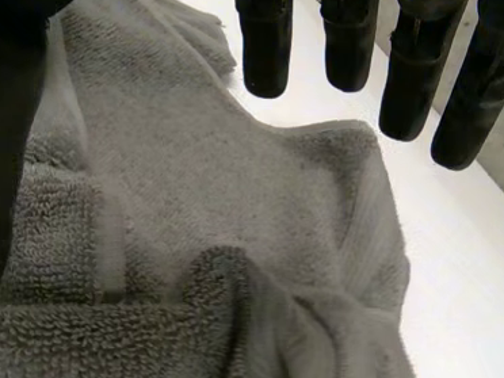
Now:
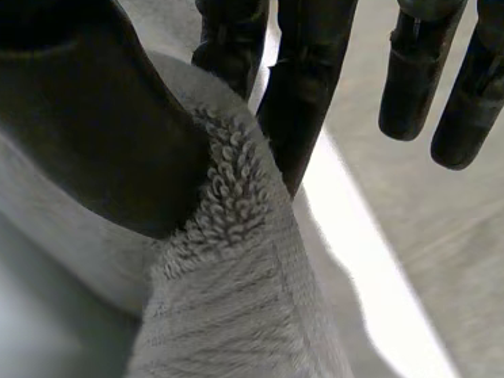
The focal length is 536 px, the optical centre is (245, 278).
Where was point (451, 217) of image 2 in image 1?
out of view
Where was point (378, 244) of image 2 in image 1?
[479, 177]
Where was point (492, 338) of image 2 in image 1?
out of view
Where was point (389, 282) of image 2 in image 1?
[499, 216]
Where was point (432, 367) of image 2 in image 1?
out of view
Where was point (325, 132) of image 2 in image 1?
hidden
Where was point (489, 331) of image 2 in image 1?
out of view
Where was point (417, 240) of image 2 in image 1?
out of view
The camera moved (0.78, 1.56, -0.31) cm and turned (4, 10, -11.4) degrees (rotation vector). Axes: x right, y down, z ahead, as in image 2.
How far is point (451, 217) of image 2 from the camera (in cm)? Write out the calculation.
Same point in image 1: out of view, so can't triangulate
Depth ≈ 69.4 cm
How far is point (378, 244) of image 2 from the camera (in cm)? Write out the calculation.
Same point in image 1: (479, 177)
Lens distortion: small
With the camera's turn undone = (479, 177) rotated by (-4, -10, 11.4) degrees = (384, 256)
Shift in y = 256 − 244 = 12 px
Pixels from centre = 256 − 278 = -22 px
Depth = (focal length × move down − pixels from centre × move ahead) / shift = (536 × 1.56 − (-22) × (-0.31)) / 12 = (836.16 − 6.82) / 12 = 829.34 / 12 = 69.1 cm
